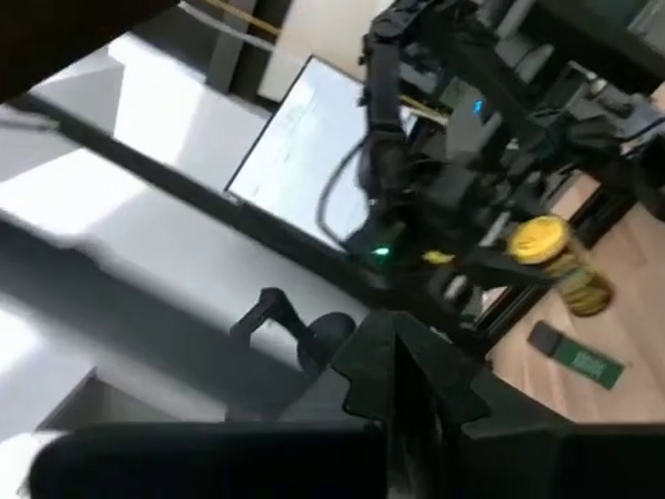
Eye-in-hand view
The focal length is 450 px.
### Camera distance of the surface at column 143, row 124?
Measured from the camera, the surface at column 143, row 124 is 3350 millimetres away.

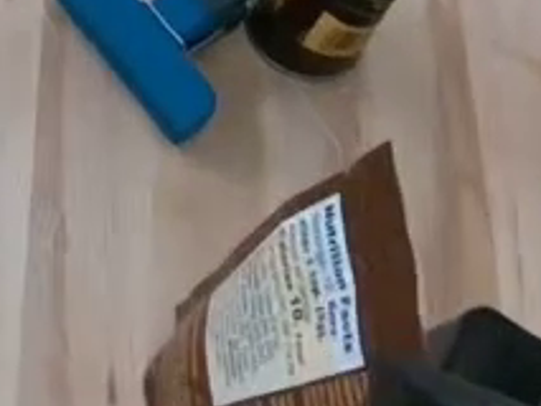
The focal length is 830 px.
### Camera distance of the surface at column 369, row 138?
Measured from the camera, the surface at column 369, row 138 is 340 millimetres away.

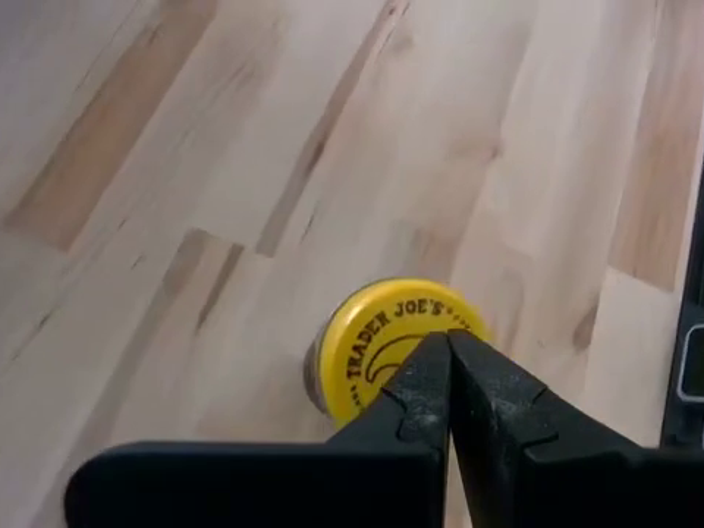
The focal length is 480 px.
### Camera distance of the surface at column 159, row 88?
Measured from the camera, the surface at column 159, row 88 is 259 millimetres away.

